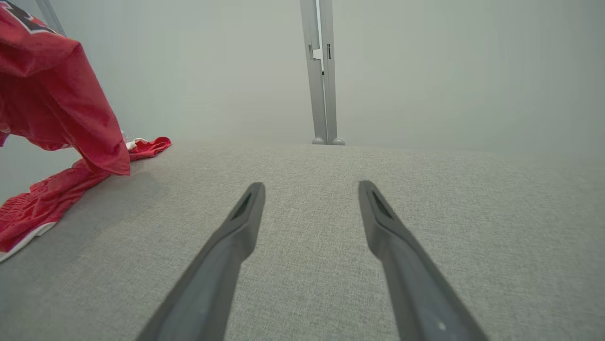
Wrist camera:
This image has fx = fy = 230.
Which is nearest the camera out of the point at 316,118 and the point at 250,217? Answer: point at 250,217
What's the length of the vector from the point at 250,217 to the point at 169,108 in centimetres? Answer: 99
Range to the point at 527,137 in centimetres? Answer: 54
